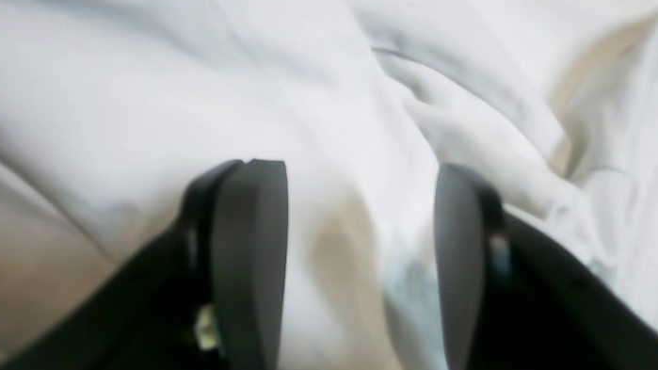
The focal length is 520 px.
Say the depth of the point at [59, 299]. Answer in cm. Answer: I'd say 13.3 cm.
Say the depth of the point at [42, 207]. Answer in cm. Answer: I'd say 13.8 cm.
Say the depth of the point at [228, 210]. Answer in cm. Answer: I'd say 9.1 cm.
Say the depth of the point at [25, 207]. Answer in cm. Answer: I'd say 13.9 cm.
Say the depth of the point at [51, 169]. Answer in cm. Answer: I'd say 13.5 cm.
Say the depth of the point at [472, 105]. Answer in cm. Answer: I'd say 15.2 cm.
